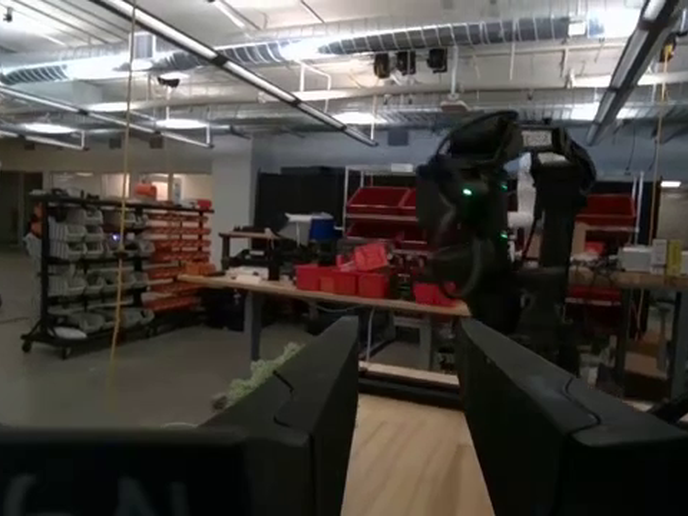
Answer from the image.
| pixel (x=531, y=53) / pixel (x=172, y=403) distance (metres) | 3.87 |
| pixel (x=26, y=108) z distance from camera (metres) | 5.29 |
| distance camera to pixel (x=178, y=369) (metres) | 3.49 |
| pixel (x=172, y=403) distance from lens (metres) | 2.86 |
